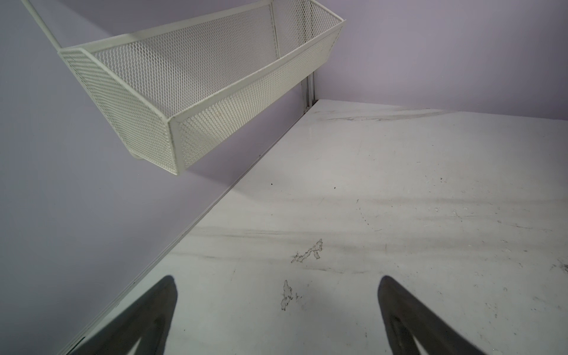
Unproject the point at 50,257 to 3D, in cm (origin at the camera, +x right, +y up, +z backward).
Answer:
(-25.5, -8.6, -22.2)

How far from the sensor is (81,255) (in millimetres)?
244

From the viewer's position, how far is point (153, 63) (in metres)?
0.232

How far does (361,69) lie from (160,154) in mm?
503

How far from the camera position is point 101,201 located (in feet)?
0.816

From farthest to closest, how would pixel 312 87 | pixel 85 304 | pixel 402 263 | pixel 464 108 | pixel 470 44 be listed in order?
1. pixel 312 87
2. pixel 464 108
3. pixel 470 44
4. pixel 85 304
5. pixel 402 263

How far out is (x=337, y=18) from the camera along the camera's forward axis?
31.0cm

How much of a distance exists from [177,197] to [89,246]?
11.6cm

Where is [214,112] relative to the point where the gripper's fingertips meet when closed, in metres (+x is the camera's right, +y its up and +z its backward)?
(-0.053, 0.099, -0.072)

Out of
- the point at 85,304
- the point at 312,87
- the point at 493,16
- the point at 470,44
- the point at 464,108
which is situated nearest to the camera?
the point at 85,304

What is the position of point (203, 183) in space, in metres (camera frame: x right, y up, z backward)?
(-0.138, -0.016, -0.365)

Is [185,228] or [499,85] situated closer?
[185,228]

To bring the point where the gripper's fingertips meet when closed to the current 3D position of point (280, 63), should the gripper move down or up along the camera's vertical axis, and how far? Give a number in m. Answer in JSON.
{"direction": "up", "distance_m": 0.159}

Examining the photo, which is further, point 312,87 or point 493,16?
point 312,87

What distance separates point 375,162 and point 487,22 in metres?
0.302

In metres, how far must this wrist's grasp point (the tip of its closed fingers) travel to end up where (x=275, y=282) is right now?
0.153

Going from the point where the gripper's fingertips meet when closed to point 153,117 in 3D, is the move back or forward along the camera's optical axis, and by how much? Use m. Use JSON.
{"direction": "forward", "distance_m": 0.043}

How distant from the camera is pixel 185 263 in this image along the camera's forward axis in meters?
0.270

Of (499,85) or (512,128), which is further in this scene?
(499,85)

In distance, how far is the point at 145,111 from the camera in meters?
0.139

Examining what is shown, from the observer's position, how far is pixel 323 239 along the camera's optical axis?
10.23 inches

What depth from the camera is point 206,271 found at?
0.843ft

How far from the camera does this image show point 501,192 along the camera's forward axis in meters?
0.263

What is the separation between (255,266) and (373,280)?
0.444ft

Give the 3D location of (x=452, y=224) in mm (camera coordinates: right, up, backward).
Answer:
(213, -57, -245)

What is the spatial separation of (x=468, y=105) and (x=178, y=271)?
0.615 meters

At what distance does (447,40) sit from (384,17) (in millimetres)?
127
